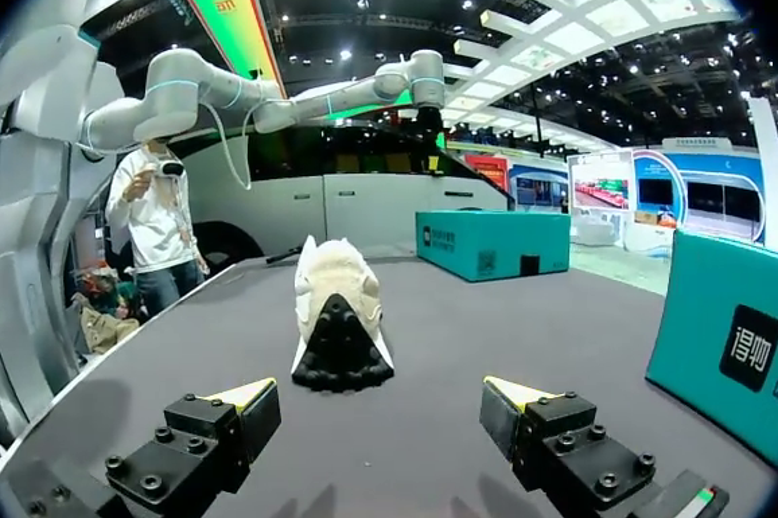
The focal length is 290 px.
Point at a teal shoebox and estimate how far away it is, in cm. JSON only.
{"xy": [483, 246], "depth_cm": 54.1}
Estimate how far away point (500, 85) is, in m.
4.89
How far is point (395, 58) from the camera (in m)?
4.29
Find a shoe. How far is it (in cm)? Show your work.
Location: (342, 354)
Opposite edges: (342, 391), (347, 240)
Apparent size = √((347 − 342)² + (391 − 240)²) = 151 px
Actual size ≈ 12.8 cm
Depth = focal length × actual size / apparent size = 290 × 12.8 / 151 = 24.6 cm
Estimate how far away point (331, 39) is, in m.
3.69
